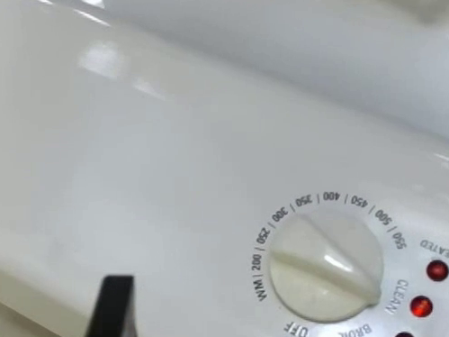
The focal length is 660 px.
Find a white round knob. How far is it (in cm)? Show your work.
Location: (327, 260)
Opposite edges: (268, 266), (382, 266)
Size in pixels = 382 - 268 = 114 px
Real size ~ 5.1 cm
Distance = focal length * real size / size in pixels = 660 * 5.1 / 114 = 29.5 cm
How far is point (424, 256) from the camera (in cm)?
29.5
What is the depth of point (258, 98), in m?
0.335
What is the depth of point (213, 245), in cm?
31.6
